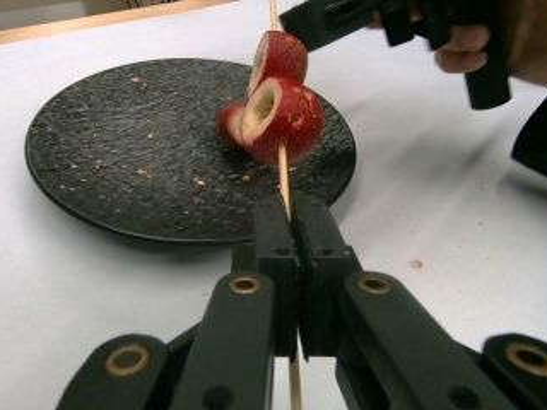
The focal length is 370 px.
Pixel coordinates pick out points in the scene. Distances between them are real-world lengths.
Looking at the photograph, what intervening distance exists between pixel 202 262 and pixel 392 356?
14.9 cm

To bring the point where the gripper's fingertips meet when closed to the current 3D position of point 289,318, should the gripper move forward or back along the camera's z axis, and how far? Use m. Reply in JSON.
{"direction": "back", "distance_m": 0.034}

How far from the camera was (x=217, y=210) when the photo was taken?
0.201 m

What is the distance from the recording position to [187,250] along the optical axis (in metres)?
0.197

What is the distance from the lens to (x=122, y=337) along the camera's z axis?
6.0 centimetres

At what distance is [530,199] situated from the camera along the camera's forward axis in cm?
27.0

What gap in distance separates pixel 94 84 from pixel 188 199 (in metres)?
0.136

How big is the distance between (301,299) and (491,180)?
0.831ft

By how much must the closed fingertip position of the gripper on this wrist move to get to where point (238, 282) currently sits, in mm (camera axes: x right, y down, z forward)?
(-9, 8, -41)

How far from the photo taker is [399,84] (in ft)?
1.269

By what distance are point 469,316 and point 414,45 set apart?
1.277 feet

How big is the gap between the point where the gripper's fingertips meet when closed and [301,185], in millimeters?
115

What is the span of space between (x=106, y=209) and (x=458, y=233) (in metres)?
0.206

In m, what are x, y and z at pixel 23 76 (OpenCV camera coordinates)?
(-0.217, -0.112, 0.305)

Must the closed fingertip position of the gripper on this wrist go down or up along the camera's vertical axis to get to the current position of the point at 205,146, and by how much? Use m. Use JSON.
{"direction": "up", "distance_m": 0.048}

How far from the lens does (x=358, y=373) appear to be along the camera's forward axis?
0.071 m

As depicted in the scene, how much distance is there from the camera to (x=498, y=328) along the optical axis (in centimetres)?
18.9

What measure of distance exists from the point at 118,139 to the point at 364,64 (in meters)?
0.291

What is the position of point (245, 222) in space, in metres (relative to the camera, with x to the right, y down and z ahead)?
(-0.015, 0.009, 0.192)

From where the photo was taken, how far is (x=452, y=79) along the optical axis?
1.344ft

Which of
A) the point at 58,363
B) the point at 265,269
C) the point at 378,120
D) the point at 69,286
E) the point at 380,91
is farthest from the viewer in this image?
the point at 380,91

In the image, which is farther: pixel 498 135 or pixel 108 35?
pixel 108 35

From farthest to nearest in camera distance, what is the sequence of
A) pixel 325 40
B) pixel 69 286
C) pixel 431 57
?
pixel 431 57 → pixel 325 40 → pixel 69 286

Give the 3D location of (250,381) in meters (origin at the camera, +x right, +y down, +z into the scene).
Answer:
(-0.003, 0.024, 0.049)

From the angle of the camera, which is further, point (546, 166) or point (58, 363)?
point (546, 166)

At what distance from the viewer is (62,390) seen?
0.458 ft

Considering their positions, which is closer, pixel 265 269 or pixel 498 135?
pixel 265 269
